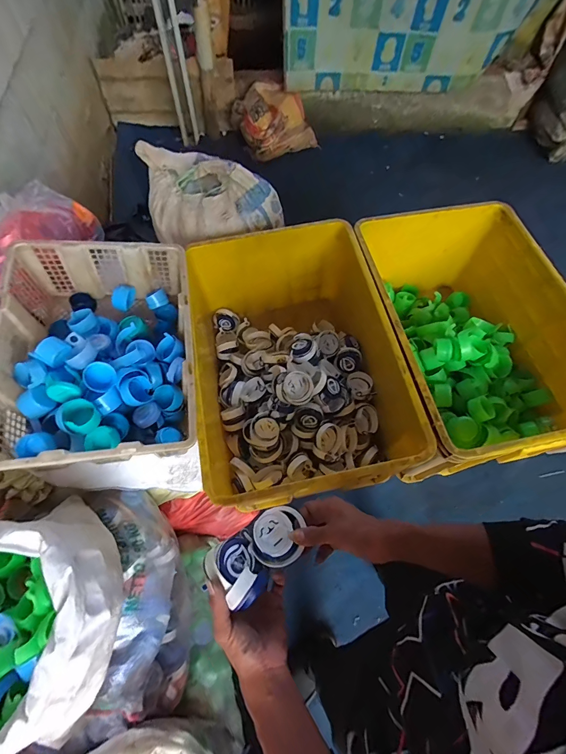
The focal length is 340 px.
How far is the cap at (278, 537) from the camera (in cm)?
44.8
